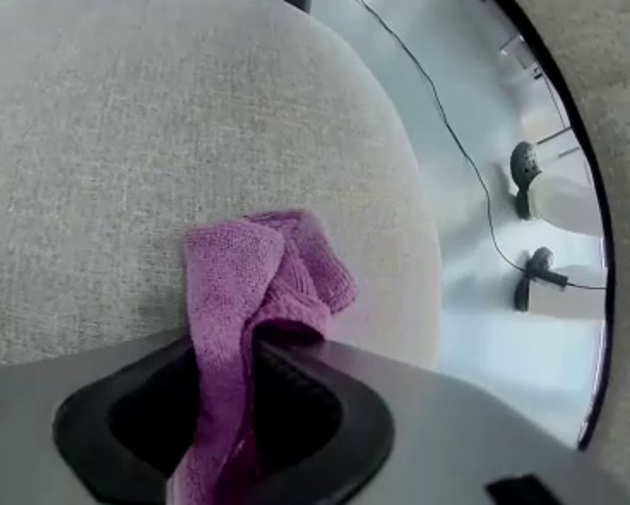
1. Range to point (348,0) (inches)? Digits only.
29.7
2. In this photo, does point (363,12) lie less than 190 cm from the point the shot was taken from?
Yes.
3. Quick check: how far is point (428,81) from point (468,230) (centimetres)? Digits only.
55.5
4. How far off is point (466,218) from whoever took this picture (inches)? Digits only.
35.5
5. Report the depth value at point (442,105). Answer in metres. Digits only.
0.886
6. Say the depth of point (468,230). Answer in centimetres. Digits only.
90.1
